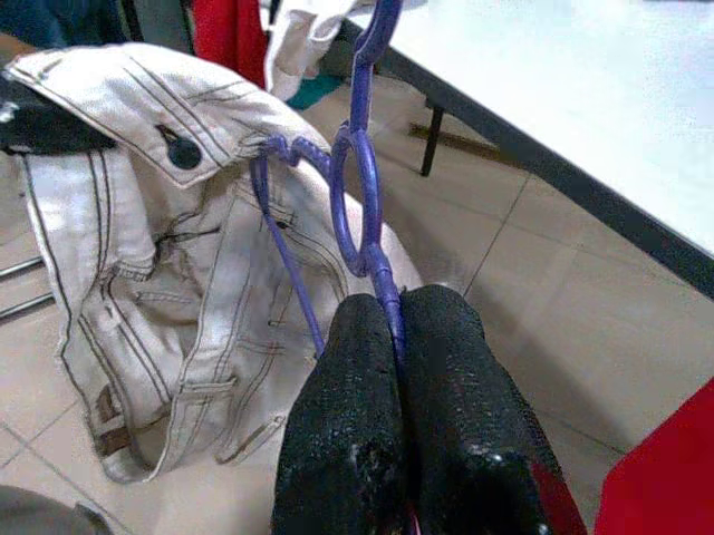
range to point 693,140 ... 0.225 m.
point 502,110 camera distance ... 0.238 m.
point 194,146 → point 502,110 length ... 0.160 m.
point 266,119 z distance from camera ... 0.217 m.
